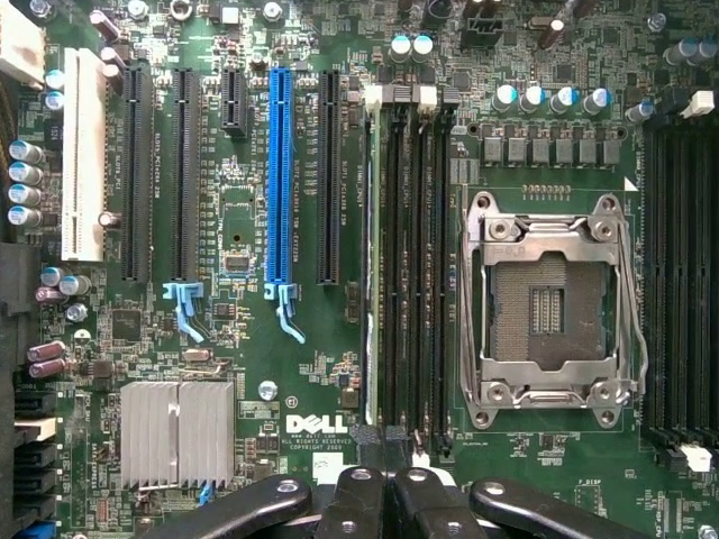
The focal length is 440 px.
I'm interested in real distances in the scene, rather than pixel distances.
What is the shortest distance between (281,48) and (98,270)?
4.98 inches

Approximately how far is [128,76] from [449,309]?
6.65 inches

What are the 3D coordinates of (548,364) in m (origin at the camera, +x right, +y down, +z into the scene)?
(0.084, 0.039, 0.194)

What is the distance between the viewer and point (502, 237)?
19.0cm

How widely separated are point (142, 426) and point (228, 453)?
0.037 m

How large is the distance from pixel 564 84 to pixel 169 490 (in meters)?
0.252

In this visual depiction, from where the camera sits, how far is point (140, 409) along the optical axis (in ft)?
0.599

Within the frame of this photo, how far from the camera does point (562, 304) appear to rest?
0.641 ft

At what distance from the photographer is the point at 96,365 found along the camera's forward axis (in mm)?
192

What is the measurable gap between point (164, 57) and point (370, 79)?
0.091 meters

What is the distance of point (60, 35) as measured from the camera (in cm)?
19.3

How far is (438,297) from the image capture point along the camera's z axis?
0.193 m

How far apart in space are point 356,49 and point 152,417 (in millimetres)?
181

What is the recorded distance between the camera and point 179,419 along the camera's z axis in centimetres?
18.4

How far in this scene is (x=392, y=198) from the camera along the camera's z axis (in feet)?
0.639

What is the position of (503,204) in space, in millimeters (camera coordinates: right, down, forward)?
(65, -31, 197)

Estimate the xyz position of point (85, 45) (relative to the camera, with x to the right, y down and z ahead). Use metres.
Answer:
(-0.120, -0.101, 0.193)

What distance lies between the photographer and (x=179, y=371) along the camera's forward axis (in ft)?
0.632
